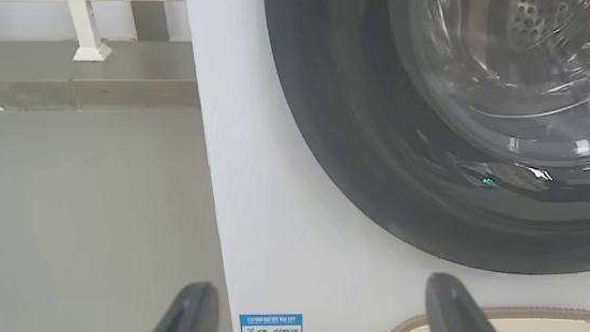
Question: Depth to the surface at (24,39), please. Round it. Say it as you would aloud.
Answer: One hundred thirteen centimetres

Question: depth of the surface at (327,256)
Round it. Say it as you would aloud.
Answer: Forty-eight centimetres

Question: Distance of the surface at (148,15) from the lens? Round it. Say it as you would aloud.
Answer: One hundred eight centimetres

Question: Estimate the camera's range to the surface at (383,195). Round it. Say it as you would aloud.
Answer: Forty-one centimetres

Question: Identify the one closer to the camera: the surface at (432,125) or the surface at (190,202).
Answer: The surface at (432,125)

